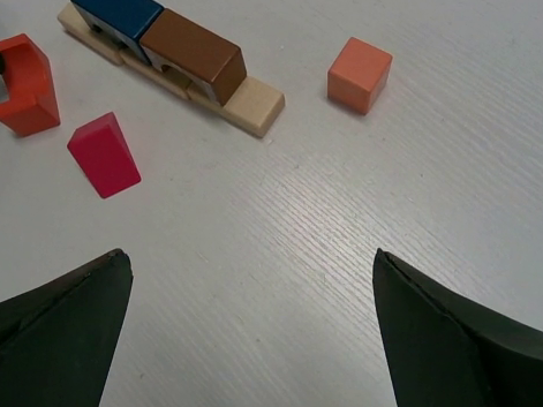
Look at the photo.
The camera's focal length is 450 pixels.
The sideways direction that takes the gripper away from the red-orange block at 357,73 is left.
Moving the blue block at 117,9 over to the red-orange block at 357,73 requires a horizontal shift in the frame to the right.
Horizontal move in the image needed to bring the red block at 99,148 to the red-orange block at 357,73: right.
